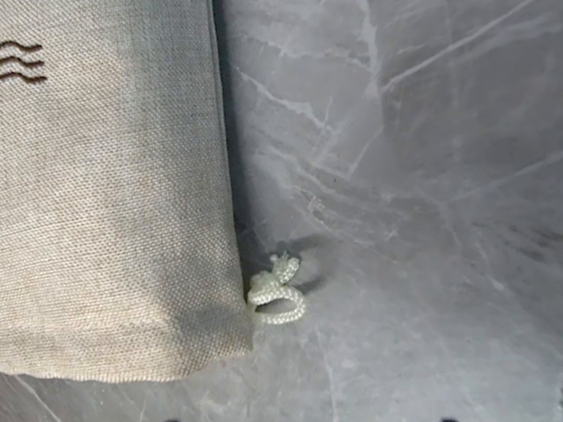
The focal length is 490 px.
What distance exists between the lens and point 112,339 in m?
0.158

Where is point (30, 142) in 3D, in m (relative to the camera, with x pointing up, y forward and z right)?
(0.021, 0.162, -0.081)

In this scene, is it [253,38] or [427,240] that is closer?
[427,240]

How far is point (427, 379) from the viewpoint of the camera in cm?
15.0

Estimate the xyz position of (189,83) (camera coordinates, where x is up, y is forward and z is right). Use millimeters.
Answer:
(41, 167, -31)

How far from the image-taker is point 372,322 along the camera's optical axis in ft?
0.523

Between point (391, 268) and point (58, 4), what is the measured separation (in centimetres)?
13.4

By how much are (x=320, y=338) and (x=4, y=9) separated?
0.148 m

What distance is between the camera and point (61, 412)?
0.264 meters

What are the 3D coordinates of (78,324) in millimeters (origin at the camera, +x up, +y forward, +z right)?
(-33, 161, -64)

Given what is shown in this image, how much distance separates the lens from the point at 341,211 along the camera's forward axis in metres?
0.163

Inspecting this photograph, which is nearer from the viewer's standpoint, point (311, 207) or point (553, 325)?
point (553, 325)

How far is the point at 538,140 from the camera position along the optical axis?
0.416 feet

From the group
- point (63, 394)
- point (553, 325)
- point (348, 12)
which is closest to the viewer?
point (553, 325)

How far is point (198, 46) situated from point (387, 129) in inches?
2.87

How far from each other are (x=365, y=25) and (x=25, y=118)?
114 millimetres

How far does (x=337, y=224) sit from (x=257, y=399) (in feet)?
0.235

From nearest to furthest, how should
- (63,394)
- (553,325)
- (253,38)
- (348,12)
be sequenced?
(553,325), (348,12), (253,38), (63,394)

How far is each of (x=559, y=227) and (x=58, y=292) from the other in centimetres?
14.9

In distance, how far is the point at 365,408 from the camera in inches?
6.42

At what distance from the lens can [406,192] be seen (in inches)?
5.87

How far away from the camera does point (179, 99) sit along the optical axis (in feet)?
0.540
